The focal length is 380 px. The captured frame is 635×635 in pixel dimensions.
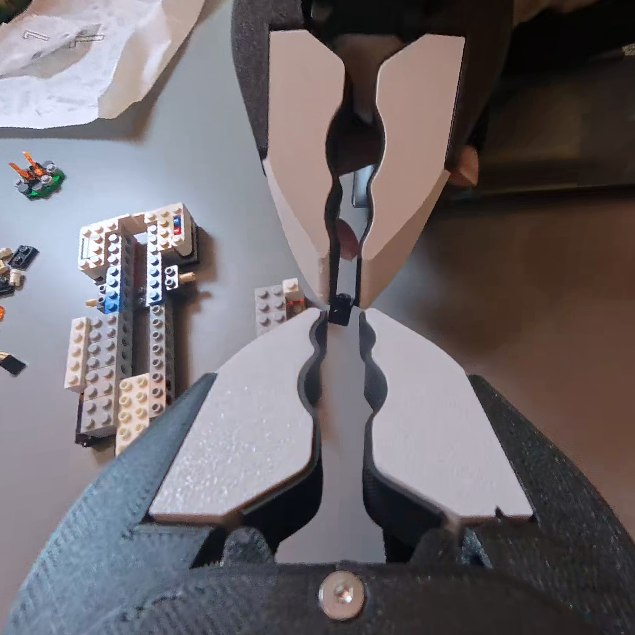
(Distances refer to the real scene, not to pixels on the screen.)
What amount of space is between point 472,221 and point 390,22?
0.117 meters

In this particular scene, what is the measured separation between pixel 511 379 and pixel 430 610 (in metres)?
0.150

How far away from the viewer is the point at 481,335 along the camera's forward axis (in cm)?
18.6

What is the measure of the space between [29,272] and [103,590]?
27.3 centimetres

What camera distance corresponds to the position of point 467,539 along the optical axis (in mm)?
58

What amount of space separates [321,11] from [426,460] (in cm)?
14.4

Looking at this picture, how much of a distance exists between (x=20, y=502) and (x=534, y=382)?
0.256m

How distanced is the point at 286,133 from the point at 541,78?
0.704 ft

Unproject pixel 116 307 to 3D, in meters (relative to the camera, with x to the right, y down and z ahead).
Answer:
(-0.109, -0.004, 0.217)

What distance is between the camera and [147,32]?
351 mm

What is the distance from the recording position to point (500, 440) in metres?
0.074

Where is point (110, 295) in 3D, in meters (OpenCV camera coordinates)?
(-0.114, -0.011, 0.220)

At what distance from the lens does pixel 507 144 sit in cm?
22.4

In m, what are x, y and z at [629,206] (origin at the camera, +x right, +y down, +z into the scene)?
(0.177, -0.062, 0.203)

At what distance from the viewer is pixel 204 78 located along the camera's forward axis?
33.8 cm

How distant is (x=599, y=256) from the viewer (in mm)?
193

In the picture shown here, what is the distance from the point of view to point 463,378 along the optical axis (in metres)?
0.091

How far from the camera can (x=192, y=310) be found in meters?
0.226
